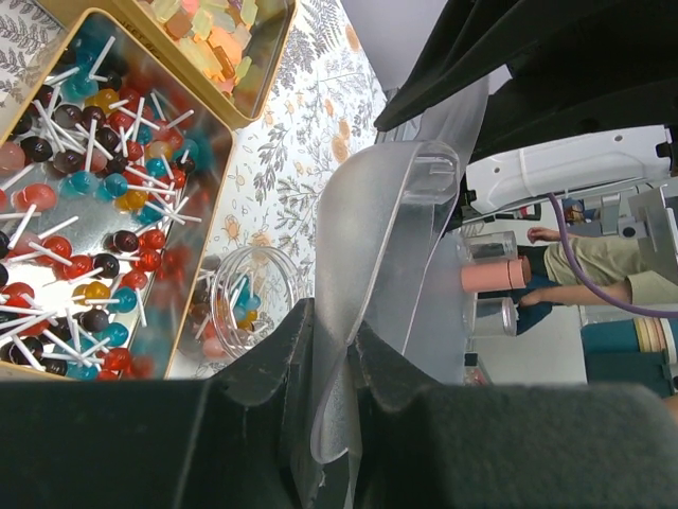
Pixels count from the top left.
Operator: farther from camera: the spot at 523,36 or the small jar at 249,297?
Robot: The small jar at 249,297.
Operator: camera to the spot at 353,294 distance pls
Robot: About 11.8cm.
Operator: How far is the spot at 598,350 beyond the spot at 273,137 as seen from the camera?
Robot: About 162.1cm.
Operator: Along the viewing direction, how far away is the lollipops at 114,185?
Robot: About 25.7cm.
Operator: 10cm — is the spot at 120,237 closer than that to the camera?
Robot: No.
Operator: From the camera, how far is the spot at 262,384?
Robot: About 7.5cm.
